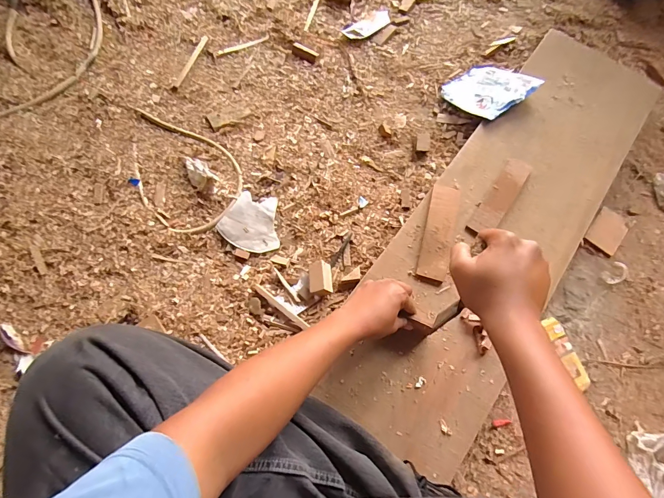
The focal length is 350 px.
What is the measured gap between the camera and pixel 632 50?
883 millimetres

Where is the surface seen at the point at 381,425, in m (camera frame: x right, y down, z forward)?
(0.074, 0.268, 0.536)

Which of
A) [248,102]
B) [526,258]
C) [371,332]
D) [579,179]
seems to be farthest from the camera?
[248,102]

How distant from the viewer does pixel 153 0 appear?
0.87m

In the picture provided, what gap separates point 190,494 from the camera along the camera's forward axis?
25.0cm

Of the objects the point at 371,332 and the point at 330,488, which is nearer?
the point at 330,488

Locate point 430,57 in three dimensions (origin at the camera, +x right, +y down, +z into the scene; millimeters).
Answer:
(245, -473, 874)

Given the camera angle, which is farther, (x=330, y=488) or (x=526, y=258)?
(x=330, y=488)

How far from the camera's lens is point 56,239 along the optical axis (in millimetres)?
648

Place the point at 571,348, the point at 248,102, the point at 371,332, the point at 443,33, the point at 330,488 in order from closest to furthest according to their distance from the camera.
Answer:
1. the point at 330,488
2. the point at 371,332
3. the point at 571,348
4. the point at 248,102
5. the point at 443,33

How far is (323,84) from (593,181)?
0.60 meters

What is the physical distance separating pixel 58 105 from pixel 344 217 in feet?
2.11

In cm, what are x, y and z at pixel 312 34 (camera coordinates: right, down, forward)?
(-4.8, -53.0, 87.4)

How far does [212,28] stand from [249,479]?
94.0 centimetres

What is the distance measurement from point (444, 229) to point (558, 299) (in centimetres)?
25.5

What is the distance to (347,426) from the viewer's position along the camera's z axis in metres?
0.47

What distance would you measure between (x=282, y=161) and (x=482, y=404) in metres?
0.57

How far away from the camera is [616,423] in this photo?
582mm

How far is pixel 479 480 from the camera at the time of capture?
0.55m

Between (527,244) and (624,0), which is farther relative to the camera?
(624,0)

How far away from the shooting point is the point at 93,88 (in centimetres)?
76.0

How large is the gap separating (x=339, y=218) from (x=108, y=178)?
465 millimetres

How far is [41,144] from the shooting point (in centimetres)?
70.6
